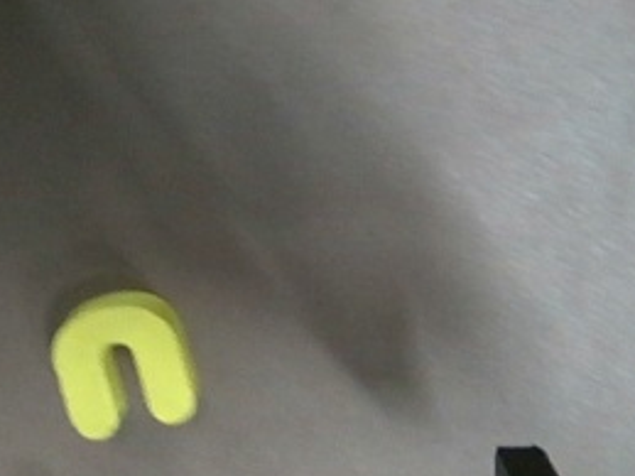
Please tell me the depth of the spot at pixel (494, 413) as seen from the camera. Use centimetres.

18.6 centimetres.

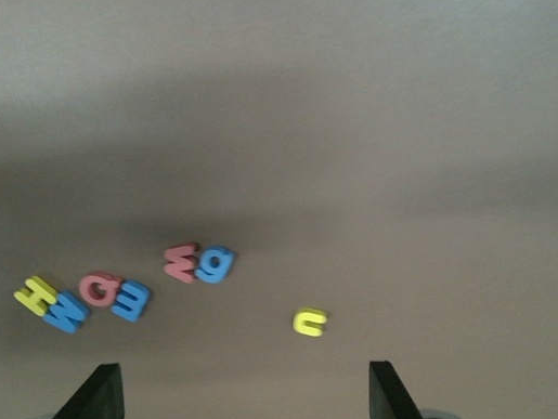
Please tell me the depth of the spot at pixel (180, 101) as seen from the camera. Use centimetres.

31.0 centimetres.

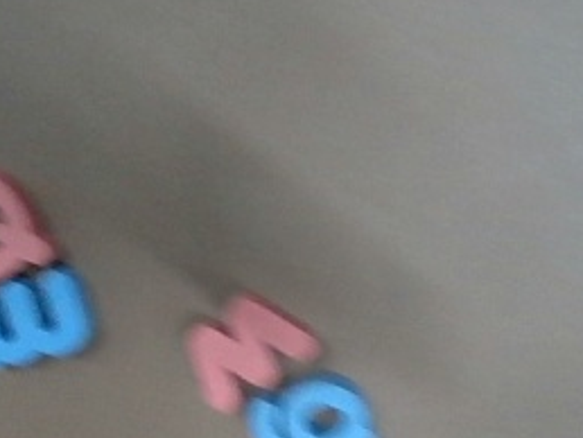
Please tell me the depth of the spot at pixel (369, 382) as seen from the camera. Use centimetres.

25.2 centimetres.

